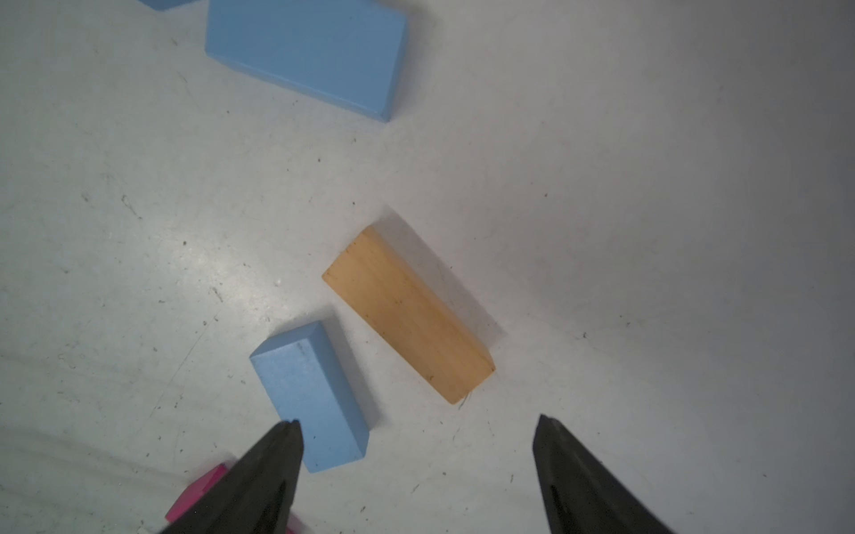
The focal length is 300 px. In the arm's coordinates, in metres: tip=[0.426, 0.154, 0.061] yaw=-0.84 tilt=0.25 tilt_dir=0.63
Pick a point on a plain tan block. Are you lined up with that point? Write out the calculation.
Plain tan block: pixel (406, 313)
Spot straight below the gripper: (420, 382)
Offset right in the image ≈ -0.006 m
Offset up in the image ≈ 0.028 m
Image right, in the arm's axes = (cos(yaw), sin(yaw)) = (cos(-0.84), sin(-0.84)) = (0.667, -0.745)
Image up, in the arm's axes = (-sin(yaw), cos(yaw)) = (0.745, 0.667)
Move = offset right × image right + offset up × image up = -0.006 × (0.667, -0.745) + 0.028 × (0.745, 0.667) = (0.017, 0.023) m
Goal = tip + move = (0.426, 0.154) + (0.017, 0.023) = (0.443, 0.177) m
Length of the move = √(0.017² + 0.023²) = 0.029 m
Lined up (within 0.02 m)? 0.029 ≥ 0.02, so no
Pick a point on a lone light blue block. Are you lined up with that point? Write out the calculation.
Lone light blue block: pixel (314, 398)
Spot straight below the gripper: (420, 382)
Offset right in the image ≈ -0.045 m
Offset up in the image ≈ -0.008 m
Image right, in the arm's axes = (cos(yaw), sin(yaw)) = (cos(-0.84), sin(-0.84)) = (0.667, -0.745)
Image up, in the arm's axes = (-sin(yaw), cos(yaw)) = (0.745, 0.667)
Move = offset right × image right + offset up × image up = -0.045 × (0.667, -0.745) + (-0.008) × (0.745, 0.667) = (-0.036, 0.028) m
Goal = tip + move = (0.426, 0.154) + (-0.036, 0.028) = (0.390, 0.182) m
Length of the move = √((-0.036)² + 0.028²) = 0.046 m
Lined up (within 0.02 m)? 0.046 ≥ 0.02, so no
